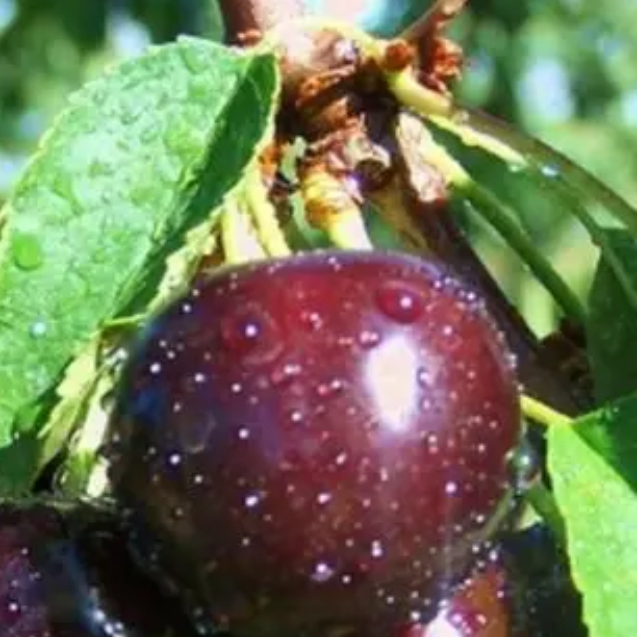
**Is the cherry seen at (x=317, y=440) small enough across to fit a 2 inches opening? (yes/no)**
Yes

